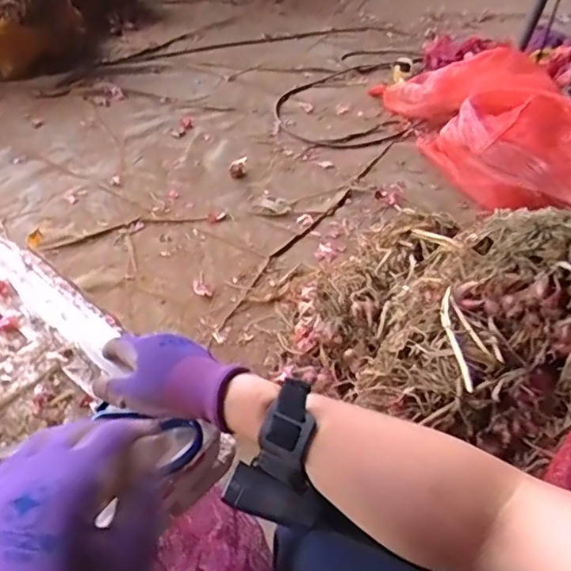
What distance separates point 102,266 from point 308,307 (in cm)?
43.4

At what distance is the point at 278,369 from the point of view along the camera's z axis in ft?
3.297

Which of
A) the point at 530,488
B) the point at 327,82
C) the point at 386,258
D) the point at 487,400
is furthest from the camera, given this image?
the point at 327,82

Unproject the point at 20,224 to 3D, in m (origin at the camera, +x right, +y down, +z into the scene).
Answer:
(-0.590, -0.137, 1.183)

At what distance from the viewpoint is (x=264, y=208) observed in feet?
4.370

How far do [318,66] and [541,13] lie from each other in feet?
2.464

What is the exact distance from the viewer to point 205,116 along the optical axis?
62.11 inches

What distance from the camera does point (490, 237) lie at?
926 mm

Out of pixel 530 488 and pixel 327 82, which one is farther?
pixel 327 82

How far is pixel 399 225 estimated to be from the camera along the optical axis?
118.7 cm

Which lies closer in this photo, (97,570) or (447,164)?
(97,570)

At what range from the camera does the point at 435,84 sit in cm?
170.2

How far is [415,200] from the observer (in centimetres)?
147.2

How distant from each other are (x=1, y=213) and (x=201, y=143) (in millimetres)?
549

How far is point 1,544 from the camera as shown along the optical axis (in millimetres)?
226

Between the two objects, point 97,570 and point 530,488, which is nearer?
point 97,570

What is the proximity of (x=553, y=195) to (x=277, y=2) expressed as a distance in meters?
1.363

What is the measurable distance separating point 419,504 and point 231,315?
2.417 feet

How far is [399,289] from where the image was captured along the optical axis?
1.031 m

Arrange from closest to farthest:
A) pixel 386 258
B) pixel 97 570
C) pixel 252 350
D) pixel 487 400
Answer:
1. pixel 97 570
2. pixel 487 400
3. pixel 252 350
4. pixel 386 258

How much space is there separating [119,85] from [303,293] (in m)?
0.988

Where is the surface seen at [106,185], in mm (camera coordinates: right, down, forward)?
(-435, -245, 1317)

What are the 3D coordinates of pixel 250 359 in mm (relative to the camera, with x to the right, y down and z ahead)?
(-66, 135, 1014)
